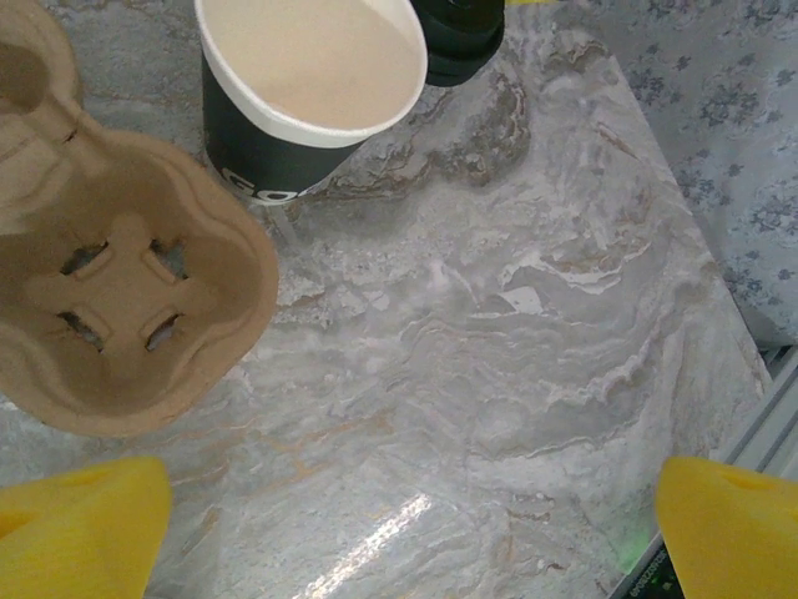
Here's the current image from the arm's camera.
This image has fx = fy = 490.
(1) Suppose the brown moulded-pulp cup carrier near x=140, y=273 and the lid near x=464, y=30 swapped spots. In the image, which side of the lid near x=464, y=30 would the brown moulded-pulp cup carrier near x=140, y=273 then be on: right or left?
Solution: Right.
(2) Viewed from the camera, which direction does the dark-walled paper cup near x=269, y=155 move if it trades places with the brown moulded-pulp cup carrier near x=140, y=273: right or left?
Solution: Left.
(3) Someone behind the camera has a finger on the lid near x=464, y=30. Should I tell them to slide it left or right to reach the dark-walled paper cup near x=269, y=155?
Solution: Left.
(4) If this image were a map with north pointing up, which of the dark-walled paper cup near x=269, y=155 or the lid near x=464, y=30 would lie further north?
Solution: The lid.
